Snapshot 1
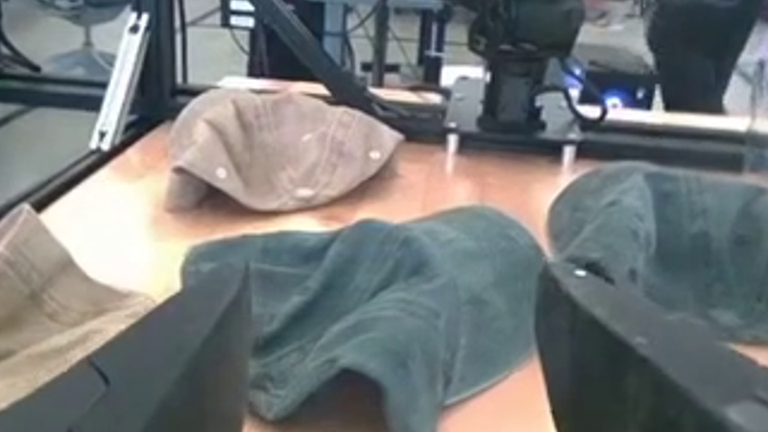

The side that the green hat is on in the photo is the right.
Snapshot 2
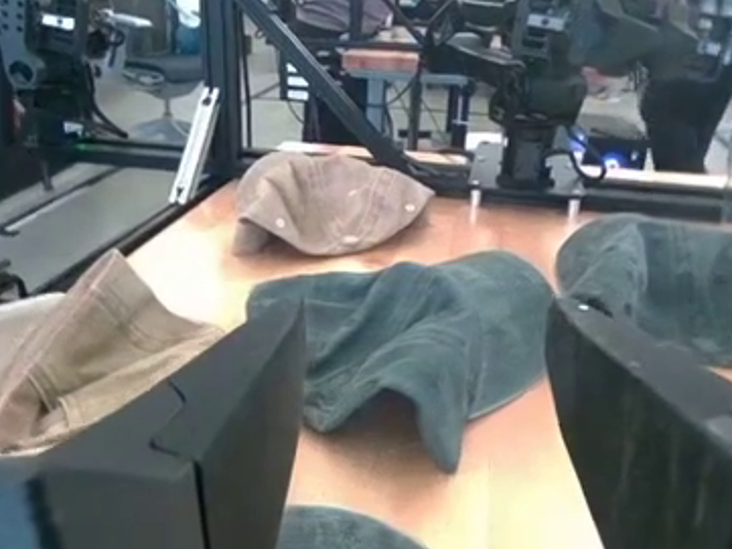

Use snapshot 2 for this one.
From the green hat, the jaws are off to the left as seen in the photo.
